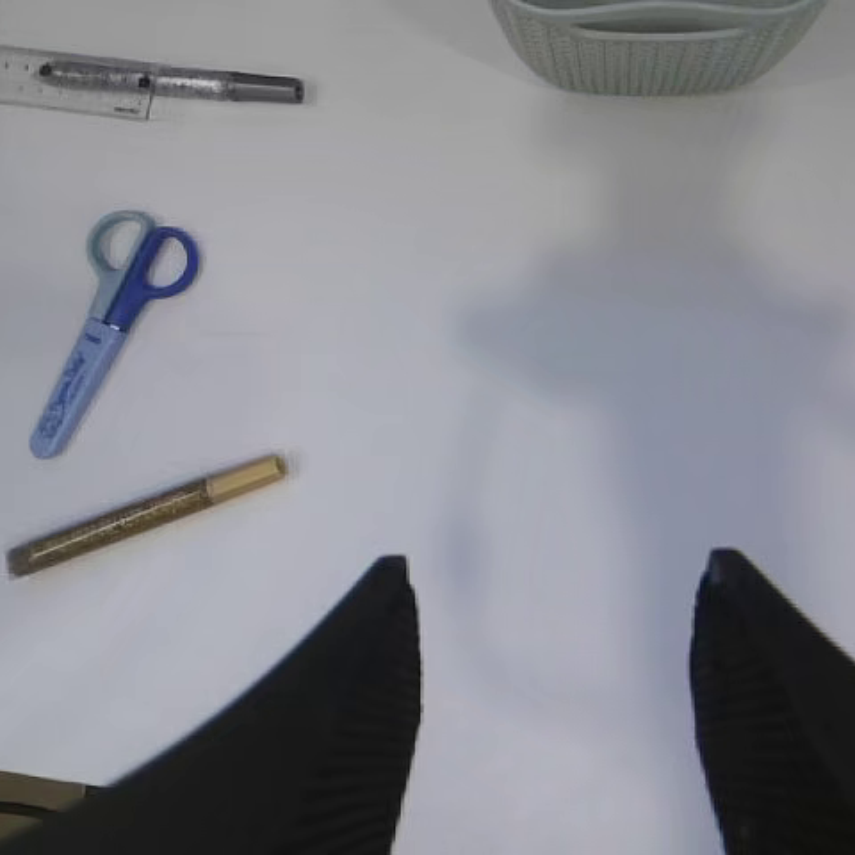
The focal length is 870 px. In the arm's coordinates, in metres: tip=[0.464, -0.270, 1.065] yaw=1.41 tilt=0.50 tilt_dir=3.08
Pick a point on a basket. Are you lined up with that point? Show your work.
Basket: at (652, 45)
Where the gripper would land: (573, 489)
Gap right in the picture ≈ 0.034 m
Gap up in the picture ≈ 0.181 m
Picture right, in the arm's axes = (cos(yaw), sin(yaw)) = (cos(1.41), sin(1.41)) = (0.160, 0.987)
Picture up, in the arm's axes = (-sin(yaw), cos(yaw)) = (-0.987, 0.160)
Move = gap right · picture right + gap up · picture up = 0.034 · (0.160, 0.987) + 0.181 · (-0.987, 0.160) = (-0.173, 0.063) m
New position = tip + move = (0.464, -0.270) + (-0.173, 0.063) = (0.291, -0.207) m
Length of the move = √((-0.173)² + 0.063²) = 0.184 m
Lined up (within 0.02 m)? 0.184 ≥ 0.02, so no
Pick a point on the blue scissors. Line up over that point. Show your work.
Blue scissors: at (109, 328)
Where the gripper would land: (573, 489)
Gap right in the picture ≈ -0.218 m
Gap up in the picture ≈ 0.077 m
Picture right, in the arm's axes = (cos(yaw), sin(yaw)) = (cos(1.41), sin(1.41)) = (0.160, 0.987)
Picture up, in the arm's axes = (-sin(yaw), cos(yaw)) = (-0.987, 0.160)
Move = gap right · picture right + gap up · picture up = -0.218 · (0.160, 0.987) + 0.077 · (-0.987, 0.160) = (-0.111, -0.203) m
New position = tip + move = (0.464, -0.270) + (-0.111, -0.203) = (0.353, -0.473) m
Length of the move = √((-0.111)² + (-0.203)²) = 0.231 m
Lined up already (within 0.02 m)? 0.231 ≥ 0.02, so no
